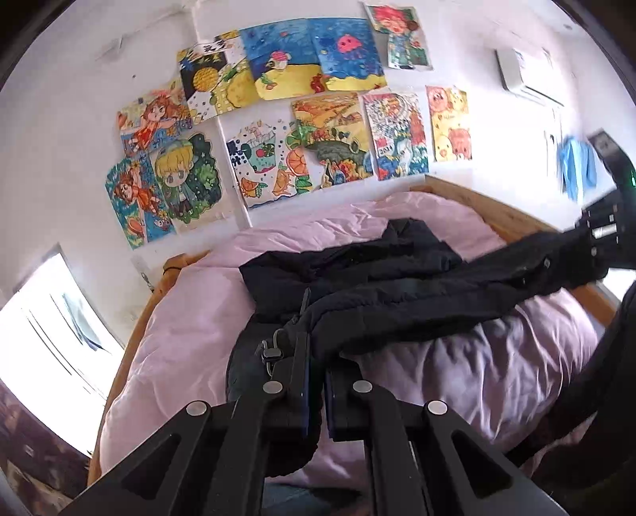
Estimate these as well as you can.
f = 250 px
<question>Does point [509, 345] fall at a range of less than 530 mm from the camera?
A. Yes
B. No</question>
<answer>A. Yes</answer>
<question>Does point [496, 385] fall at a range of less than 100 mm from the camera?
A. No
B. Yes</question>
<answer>A. No</answer>
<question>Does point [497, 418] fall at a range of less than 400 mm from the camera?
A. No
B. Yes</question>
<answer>B. Yes</answer>
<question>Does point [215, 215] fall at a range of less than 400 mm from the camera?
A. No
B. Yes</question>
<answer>A. No</answer>
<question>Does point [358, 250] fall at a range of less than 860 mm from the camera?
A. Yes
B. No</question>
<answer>A. Yes</answer>
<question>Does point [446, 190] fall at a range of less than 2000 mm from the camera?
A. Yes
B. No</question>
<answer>A. Yes</answer>
